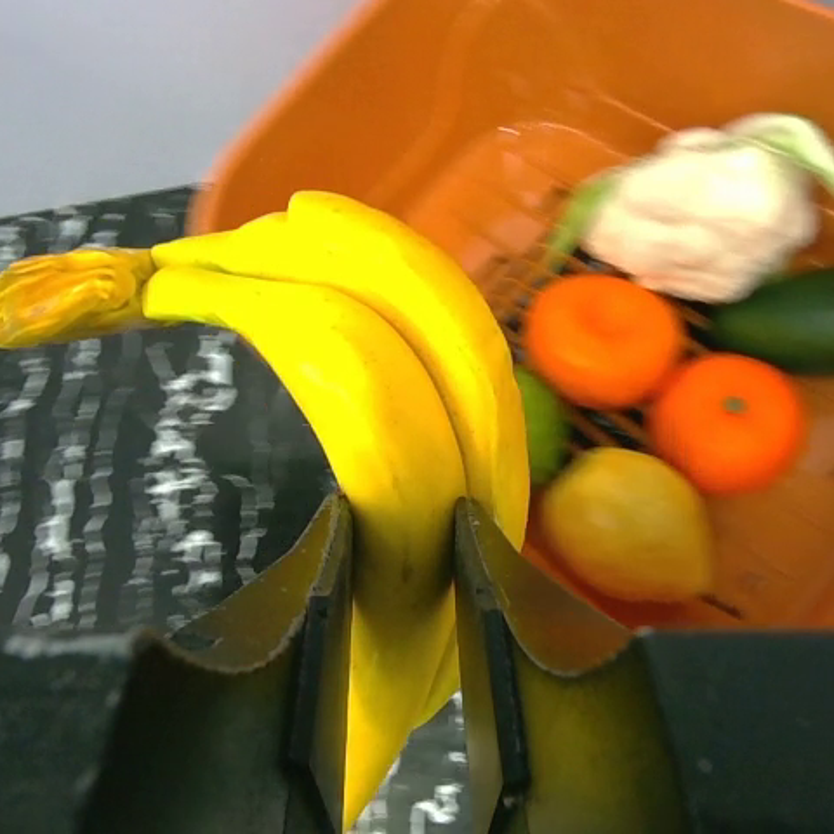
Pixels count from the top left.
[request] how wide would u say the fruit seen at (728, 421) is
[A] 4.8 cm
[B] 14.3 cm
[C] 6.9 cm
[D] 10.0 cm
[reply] [C]
